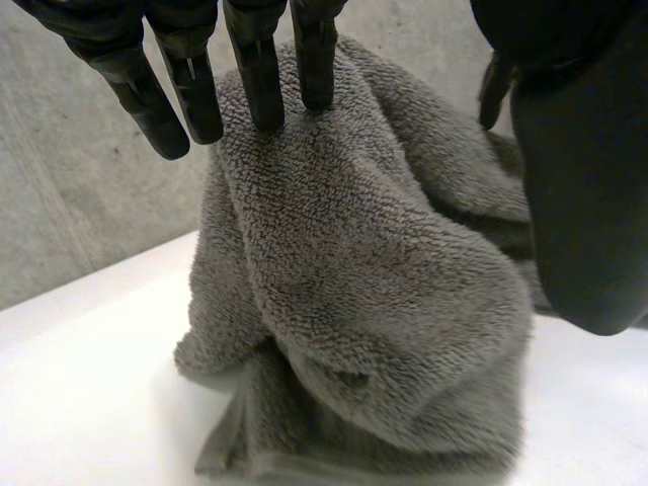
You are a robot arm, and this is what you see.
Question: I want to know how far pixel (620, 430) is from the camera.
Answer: 0.200 m

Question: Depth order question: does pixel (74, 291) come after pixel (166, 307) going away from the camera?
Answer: Yes

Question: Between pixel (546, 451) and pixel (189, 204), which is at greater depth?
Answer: Pixel (189, 204)

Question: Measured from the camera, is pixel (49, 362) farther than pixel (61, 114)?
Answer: No

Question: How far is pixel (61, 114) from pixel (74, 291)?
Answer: 0.235 m

